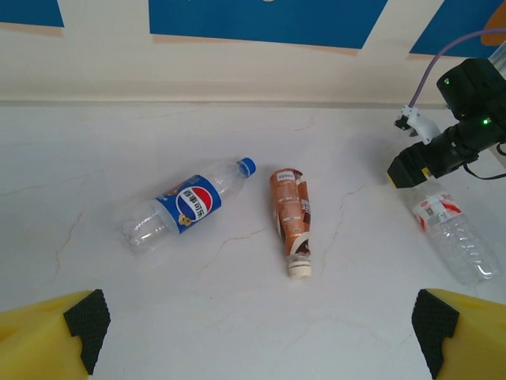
So is the white cap at (299, 269) left of the fingers, or right of them?

right

What's the approach-axis offset to the white cap at (299, 269) from the fingertips, in cm? No need to be exact. Leave out the unit.

28

